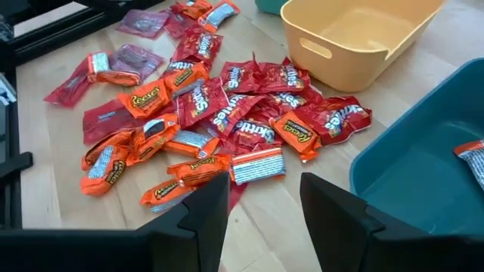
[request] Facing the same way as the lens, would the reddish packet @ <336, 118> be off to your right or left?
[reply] right
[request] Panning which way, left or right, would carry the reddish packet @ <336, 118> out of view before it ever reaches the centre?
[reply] left
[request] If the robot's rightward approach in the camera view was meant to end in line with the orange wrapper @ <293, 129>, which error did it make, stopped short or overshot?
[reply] stopped short
